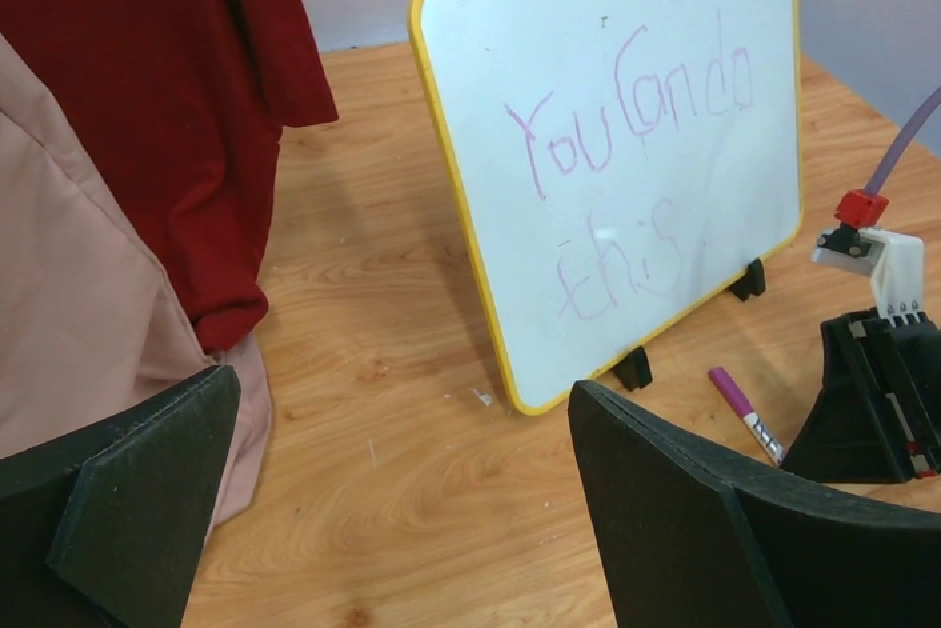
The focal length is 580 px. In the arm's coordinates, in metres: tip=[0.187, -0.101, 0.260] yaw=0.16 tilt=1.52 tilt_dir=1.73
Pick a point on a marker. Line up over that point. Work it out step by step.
Marker: at (733, 395)
Where the gripper would land: (382, 594)
Gap right in the picture: about 0.262 m
Gap up in the picture: about 0.145 m
Picture right, in the arm's axes = (cos(yaw), sin(yaw)) = (cos(0.16), sin(0.16)) = (0.987, 0.159)
Picture up, in the arm's axes = (-sin(yaw), cos(yaw)) = (-0.159, 0.987)
Move = gap right * picture right + gap up * picture up = 0.262 * (0.987, 0.159) + 0.145 * (-0.159, 0.987) = (0.236, 0.185) m
New position = tip + move = (0.187, -0.101) + (0.236, 0.185) = (0.423, 0.084) m
Distance to move = sqrt(0.236^2 + 0.185^2) = 0.300 m
Lined up before moving (within 0.02 m)? 0.300 >= 0.02, so no
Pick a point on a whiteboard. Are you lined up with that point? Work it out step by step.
Whiteboard: at (612, 94)
Where the gripper would land: (382, 594)
Gap right in the picture: about 0.133 m
Gap up in the picture: about 0.264 m
Picture right, in the arm's axes = (cos(yaw), sin(yaw)) = (cos(0.16), sin(0.16)) = (0.987, 0.159)
Picture up, in the arm's axes = (-sin(yaw), cos(yaw)) = (-0.159, 0.987)
Move = gap right * picture right + gap up * picture up = 0.133 * (0.987, 0.159) + 0.264 * (-0.159, 0.987) = (0.089, 0.282) m
New position = tip + move = (0.187, -0.101) + (0.089, 0.282) = (0.276, 0.181) m
Distance to move = sqrt(0.089^2 + 0.282^2) = 0.296 m
Lined up (within 0.02 m)? 0.296 >= 0.02, so no
